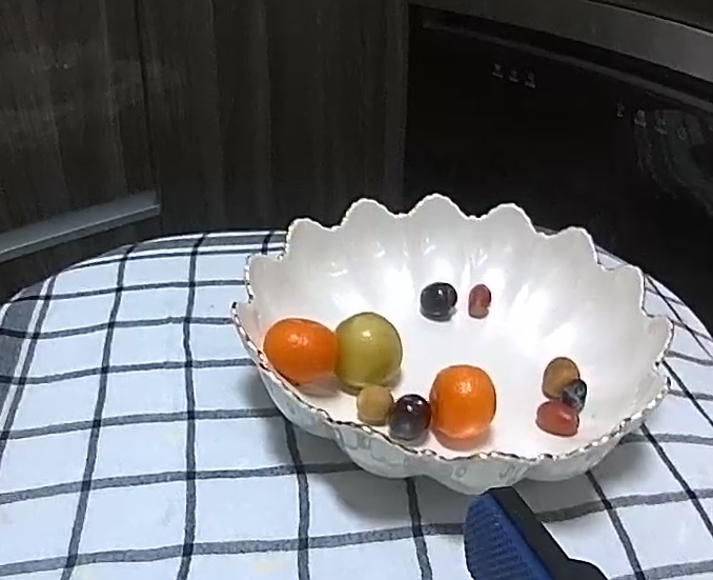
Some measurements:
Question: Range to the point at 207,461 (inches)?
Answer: 14.4in.

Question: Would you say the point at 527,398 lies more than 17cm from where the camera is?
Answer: Yes.

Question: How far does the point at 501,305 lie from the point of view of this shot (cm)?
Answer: 50.8cm.

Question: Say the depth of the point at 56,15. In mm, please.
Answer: 629mm.

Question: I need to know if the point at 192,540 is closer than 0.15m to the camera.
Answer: No.

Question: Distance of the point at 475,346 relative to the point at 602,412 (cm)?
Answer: 11.3cm.

